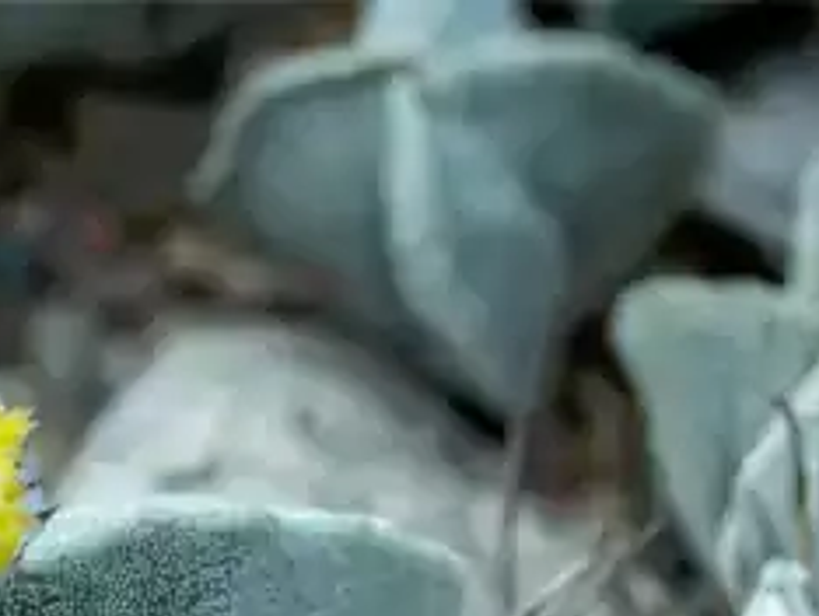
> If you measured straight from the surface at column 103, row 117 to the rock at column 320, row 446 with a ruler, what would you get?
Taking depth into account, the surface at column 103, row 117 and the rock at column 320, row 446 are 9.3 centimeters apart.
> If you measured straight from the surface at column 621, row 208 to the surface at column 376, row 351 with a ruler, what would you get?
Taking depth into account, the surface at column 621, row 208 and the surface at column 376, row 351 are 4.1 centimeters apart.
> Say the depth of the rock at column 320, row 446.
The camera is separated from the rock at column 320, row 446 by 57.8 centimeters.
